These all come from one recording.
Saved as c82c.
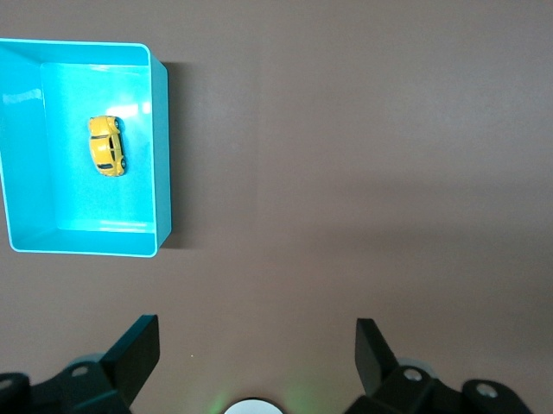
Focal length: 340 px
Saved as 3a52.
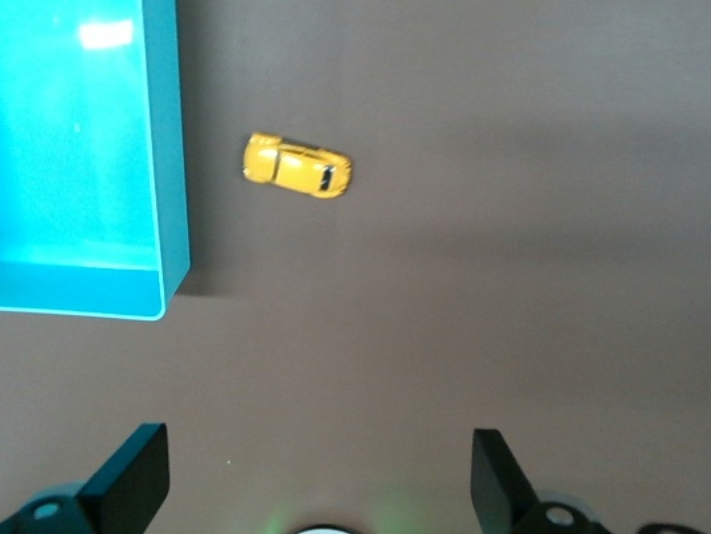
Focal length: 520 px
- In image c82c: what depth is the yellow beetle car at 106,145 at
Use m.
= 0.564
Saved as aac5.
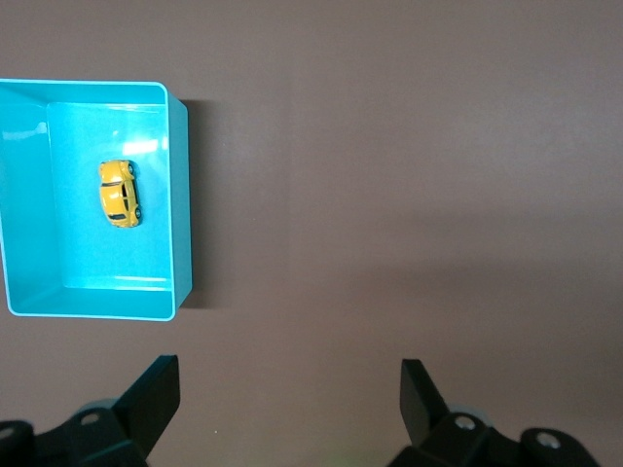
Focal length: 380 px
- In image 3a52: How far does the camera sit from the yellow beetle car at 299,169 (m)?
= 0.500
